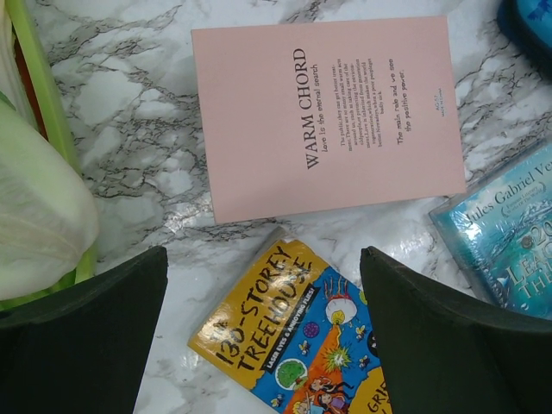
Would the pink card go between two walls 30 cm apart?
Yes.
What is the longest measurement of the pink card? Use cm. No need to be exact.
Approx. 22 cm.
